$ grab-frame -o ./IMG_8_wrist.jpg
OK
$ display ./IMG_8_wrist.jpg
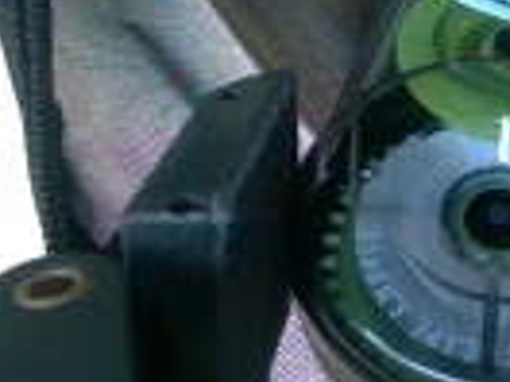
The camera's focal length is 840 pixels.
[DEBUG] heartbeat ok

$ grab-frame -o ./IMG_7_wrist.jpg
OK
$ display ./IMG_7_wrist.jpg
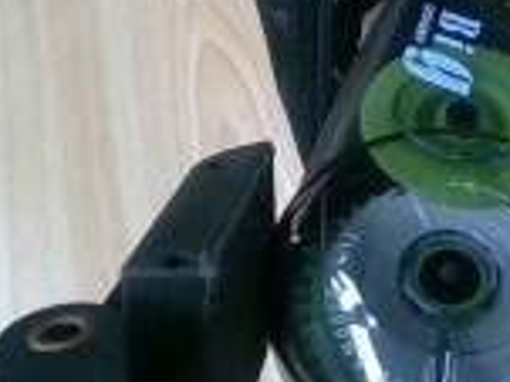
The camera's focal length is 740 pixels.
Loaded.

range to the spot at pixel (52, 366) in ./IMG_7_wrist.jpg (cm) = 6.4
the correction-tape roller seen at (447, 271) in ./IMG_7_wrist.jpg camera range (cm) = 8.1
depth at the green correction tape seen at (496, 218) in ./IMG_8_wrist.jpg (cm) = 8.4
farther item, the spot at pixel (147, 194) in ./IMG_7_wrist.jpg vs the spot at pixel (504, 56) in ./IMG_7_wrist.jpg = spot at pixel (147, 194) in ./IMG_7_wrist.jpg
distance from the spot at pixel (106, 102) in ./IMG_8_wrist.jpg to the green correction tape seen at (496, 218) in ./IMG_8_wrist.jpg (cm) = 11.5
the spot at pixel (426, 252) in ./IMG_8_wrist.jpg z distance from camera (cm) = 8.5
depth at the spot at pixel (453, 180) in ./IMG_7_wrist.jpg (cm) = 8.5
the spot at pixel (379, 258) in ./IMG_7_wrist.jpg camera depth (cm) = 8.3
